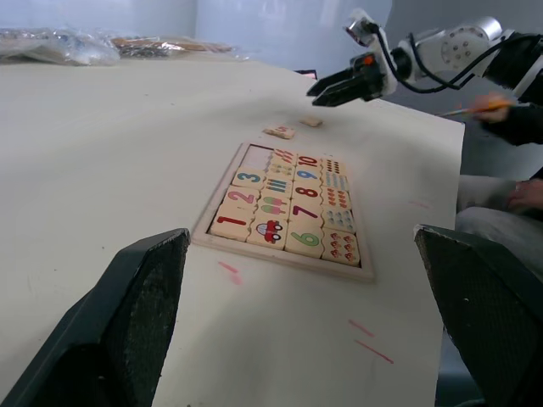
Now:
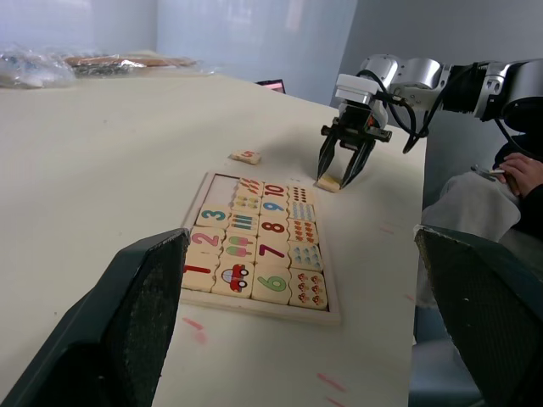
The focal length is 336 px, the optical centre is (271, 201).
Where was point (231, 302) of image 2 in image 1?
[265, 251]
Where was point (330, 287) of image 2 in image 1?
[362, 247]
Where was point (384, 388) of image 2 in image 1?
[416, 339]
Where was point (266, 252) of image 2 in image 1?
[300, 212]
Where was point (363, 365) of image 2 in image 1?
[395, 318]
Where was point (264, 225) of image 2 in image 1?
[297, 189]
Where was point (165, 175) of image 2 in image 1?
[202, 142]
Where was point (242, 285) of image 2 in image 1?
[276, 238]
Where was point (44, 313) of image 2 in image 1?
[93, 245]
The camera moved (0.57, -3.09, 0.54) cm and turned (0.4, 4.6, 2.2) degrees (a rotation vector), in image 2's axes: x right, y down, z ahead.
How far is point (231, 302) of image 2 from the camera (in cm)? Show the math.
Match in image 1: (265, 251)
Lens distortion: small
Without the rotation = (265, 251) rotated by (-0.4, -4.6, -2.2) degrees = (240, 254)
Shift in y = 254 - 302 = -48 px
Pixels from centre = 254 - 201 = 53 px
Depth = (focal length × move down - pixels from centre × move ahead) / shift = (336 × (-3.09) - 53 × 0.54) / (-48) = (-1038.24 - 28.62) / (-48) = -1066.86 / (-48) = 22.2 cm
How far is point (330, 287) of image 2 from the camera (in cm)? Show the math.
Match in image 1: (362, 247)
Lens distortion: small
Without the rotation = (362, 247) rotated by (-0.4, -4.6, -2.2) degrees = (335, 246)
Shift in y = 246 - 287 = -41 px
Pixels from centre = 246 - 201 = 45 px
Depth = (focal length × move down - pixels from centre × move ahead) / shift = (336 × (-3.09) - 45 × 0.54) / (-41) = (-1038.24 - 24.3) / (-41) = -1062.54 / (-41) = 25.9 cm
